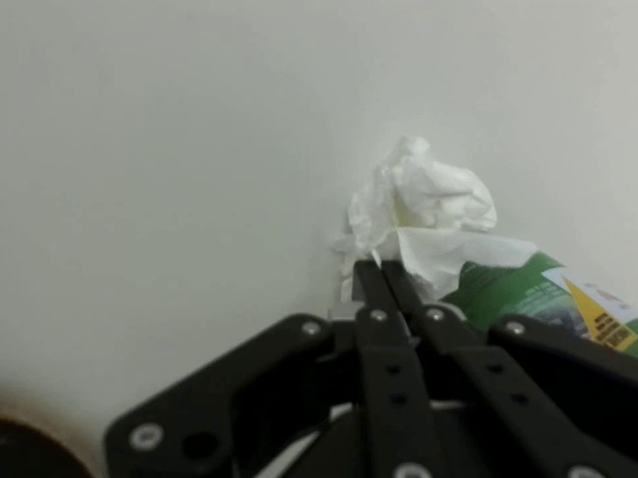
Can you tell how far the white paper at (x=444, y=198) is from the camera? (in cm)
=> approx. 16.9 centimetres
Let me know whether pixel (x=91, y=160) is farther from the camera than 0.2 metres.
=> no
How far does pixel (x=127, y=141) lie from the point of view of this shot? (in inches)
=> approx. 5.6 inches
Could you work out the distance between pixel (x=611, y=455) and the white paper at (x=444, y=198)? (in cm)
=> approx. 10.4 centimetres
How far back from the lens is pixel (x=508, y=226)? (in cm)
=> approx. 20.5 centimetres
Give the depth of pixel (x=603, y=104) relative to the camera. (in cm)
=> approx. 19.5 centimetres
